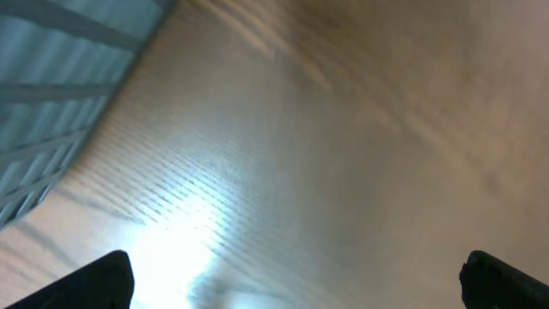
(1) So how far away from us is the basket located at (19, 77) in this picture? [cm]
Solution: 14.3 cm
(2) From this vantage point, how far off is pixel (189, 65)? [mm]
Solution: 288 mm
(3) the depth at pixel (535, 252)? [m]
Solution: 0.314 m
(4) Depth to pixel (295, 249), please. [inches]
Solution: 12.3 in
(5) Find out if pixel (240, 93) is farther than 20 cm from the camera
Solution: yes
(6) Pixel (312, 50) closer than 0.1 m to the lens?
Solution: no
